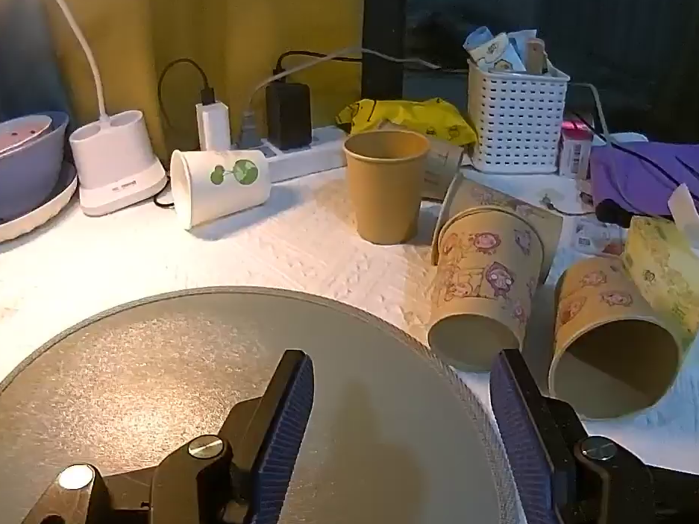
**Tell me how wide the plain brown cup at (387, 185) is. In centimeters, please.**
5.8 centimeters.

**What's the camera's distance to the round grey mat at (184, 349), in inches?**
10.3 inches.

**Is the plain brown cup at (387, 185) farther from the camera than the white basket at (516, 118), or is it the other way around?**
The white basket.

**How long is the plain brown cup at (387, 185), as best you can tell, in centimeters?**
10.3 centimeters.

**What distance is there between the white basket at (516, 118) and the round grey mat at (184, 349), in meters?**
0.392 meters.

